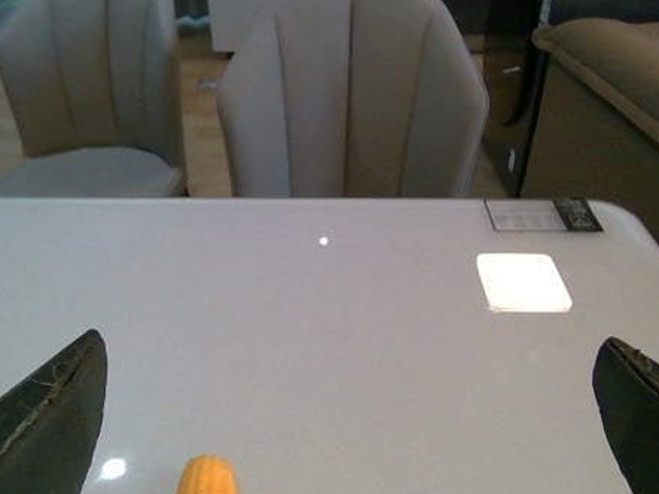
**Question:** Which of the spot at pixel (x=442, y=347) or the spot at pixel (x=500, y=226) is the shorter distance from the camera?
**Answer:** the spot at pixel (x=442, y=347)

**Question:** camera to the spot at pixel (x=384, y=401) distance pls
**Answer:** about 53.0 cm

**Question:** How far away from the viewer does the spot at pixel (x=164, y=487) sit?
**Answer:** about 44.0 cm

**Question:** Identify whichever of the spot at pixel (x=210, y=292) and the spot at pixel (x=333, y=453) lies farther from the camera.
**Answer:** the spot at pixel (x=210, y=292)

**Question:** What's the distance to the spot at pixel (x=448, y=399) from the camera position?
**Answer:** about 53.2 cm

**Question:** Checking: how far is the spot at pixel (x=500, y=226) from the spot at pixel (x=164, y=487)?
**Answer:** about 50.4 cm

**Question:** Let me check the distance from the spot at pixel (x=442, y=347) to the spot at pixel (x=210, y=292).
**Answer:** about 25.4 cm

